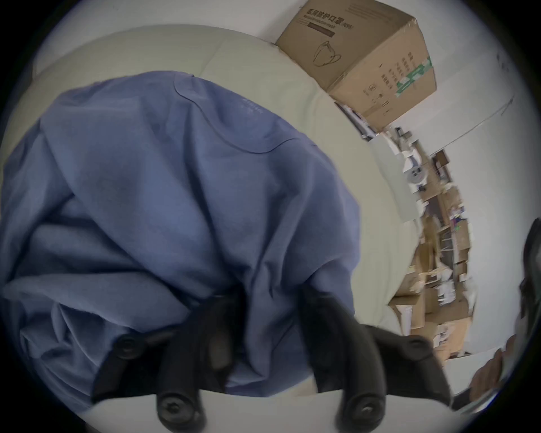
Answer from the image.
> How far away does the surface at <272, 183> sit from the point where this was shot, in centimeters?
11.3 cm.
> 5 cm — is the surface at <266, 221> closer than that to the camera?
No.
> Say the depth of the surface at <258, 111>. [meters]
0.131 m.
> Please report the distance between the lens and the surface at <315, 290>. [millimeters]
91 mm.
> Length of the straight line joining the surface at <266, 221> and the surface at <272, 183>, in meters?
0.029 m.
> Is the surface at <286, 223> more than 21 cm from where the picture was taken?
No.
